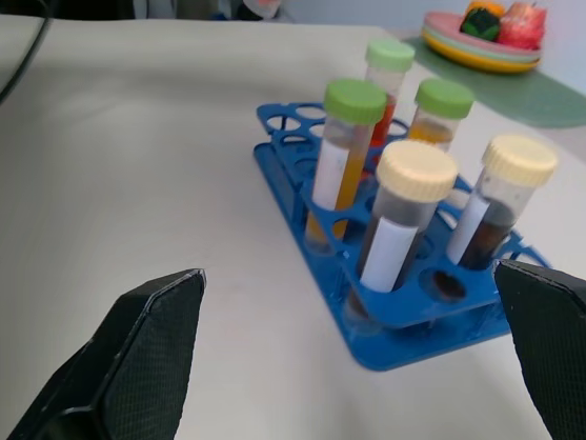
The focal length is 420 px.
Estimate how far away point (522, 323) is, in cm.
8.8
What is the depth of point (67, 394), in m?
0.055
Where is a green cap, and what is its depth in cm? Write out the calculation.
Location: (440, 97)
Edge pixels: (417, 90), (470, 106)
Size in pixels = √((470 - 417)² + (106 - 90)²) = 55 px
Actual size ≈ 3.3 cm
Depth = focal length × actual size / size in pixels = 420 × 3.3 / 55 = 25.2 cm
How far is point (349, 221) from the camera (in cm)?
26.9
